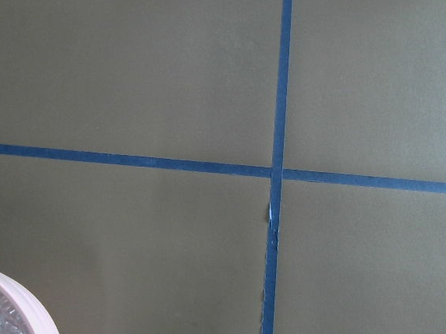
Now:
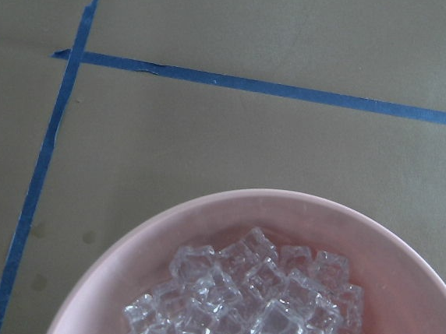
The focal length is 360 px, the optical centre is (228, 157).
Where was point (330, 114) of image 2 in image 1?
[70, 169]
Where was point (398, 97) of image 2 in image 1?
[127, 149]
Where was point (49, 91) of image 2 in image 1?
out of view
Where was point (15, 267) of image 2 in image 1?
out of view
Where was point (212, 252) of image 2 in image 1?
out of view
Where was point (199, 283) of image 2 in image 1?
out of view
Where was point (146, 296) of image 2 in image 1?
out of view
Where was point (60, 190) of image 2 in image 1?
out of view
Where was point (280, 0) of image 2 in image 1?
[35, 76]
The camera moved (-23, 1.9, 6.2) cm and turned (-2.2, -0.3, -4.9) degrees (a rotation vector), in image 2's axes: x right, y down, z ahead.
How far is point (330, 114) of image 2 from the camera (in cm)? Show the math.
Match in image 1: (70, 169)
Lens distortion: small
Without the rotation = (70, 169) rotated by (2.2, 0.3, 4.9) degrees = (72, 142)
Disparity in x = 72 - 330 = -258 px
Pixels from centre = 72 - 228 = -156 px
Depth = (focal length * move right - pixels from centre * move ahead) / disparity = (360 * (-23) - (-156) * 6.2) / (-258) = (-8280 - (-967.2)) / (-258) = -7312.8 / (-258) = 28.3 cm
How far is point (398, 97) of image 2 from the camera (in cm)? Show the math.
Match in image 1: (127, 149)
Lens distortion: small
Without the rotation = (127, 149) rotated by (2.2, 0.3, 4.9) degrees = (130, 127)
Disparity in x = 130 - 398 = -268 px
Pixels from centre = 130 - 228 = -98 px
Depth = (focal length * move right - pixels from centre * move ahead) / disparity = (360 * (-23) - (-98) * 6.2) / (-268) = (-8280 - (-607.6)) / (-268) = -7672.4 / (-268) = 28.6 cm
